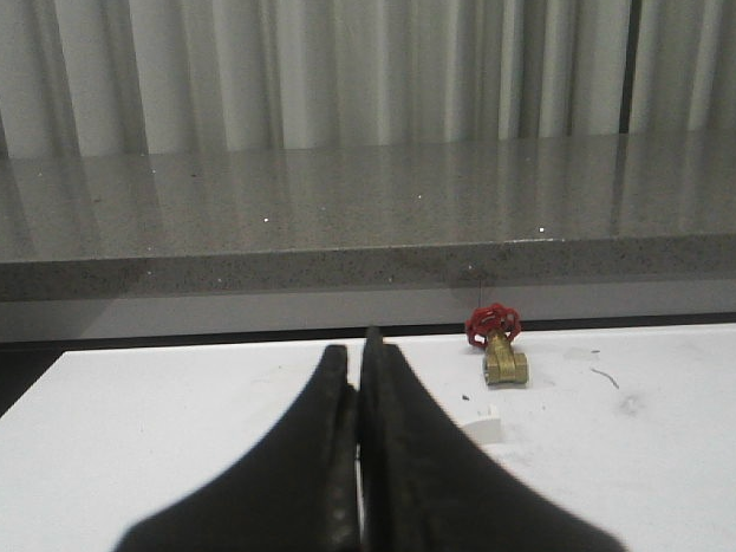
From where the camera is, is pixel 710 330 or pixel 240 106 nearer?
pixel 710 330

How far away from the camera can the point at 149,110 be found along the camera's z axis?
41.95 inches

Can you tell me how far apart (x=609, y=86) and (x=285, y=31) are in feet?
2.057

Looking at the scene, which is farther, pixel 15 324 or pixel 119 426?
pixel 15 324

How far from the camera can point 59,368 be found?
22.02 inches

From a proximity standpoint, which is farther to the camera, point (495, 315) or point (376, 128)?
point (376, 128)

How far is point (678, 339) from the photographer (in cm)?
55.7

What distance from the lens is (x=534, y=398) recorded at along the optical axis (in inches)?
18.79

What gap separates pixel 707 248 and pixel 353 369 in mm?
352

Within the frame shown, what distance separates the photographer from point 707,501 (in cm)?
36.6

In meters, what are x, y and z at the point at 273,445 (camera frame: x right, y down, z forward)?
(-0.013, 0.024, 0.083)

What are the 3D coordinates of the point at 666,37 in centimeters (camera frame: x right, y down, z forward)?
(57.1, -45.6, 110.2)

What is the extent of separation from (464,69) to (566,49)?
0.194 meters

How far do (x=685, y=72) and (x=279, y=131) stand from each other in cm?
80.2

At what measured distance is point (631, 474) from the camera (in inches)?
15.45

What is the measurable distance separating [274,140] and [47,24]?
452mm

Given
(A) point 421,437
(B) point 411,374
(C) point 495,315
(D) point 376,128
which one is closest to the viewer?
(A) point 421,437

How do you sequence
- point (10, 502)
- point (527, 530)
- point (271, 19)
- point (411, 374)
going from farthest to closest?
point (271, 19) > point (10, 502) > point (411, 374) > point (527, 530)

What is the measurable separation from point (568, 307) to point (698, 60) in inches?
31.52

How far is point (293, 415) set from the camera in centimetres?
9.3

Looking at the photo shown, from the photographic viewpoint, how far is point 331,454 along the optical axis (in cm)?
8.1

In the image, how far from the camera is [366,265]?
1.863ft

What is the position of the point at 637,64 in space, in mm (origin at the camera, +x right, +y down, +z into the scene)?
(518, -407, 1110)
